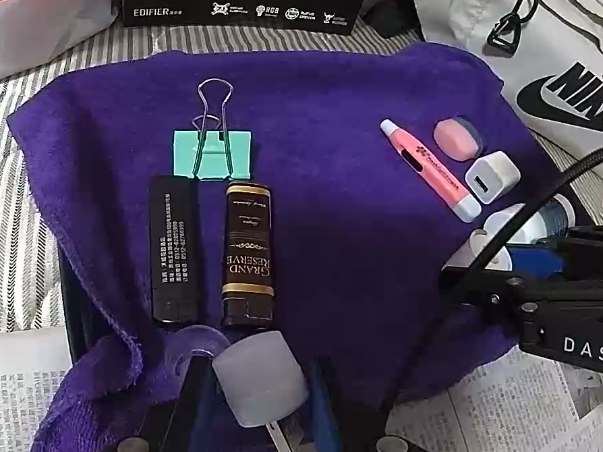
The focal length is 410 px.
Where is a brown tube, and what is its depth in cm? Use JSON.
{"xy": [248, 261], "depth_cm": 19.0}
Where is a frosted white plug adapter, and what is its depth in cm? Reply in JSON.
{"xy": [262, 379], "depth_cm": 11.1}
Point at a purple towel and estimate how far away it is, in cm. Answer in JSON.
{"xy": [334, 227], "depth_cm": 22.1}
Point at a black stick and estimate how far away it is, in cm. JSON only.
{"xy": [174, 256], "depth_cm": 18.3}
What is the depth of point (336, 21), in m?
0.330
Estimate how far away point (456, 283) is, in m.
0.198
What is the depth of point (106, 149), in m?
0.212
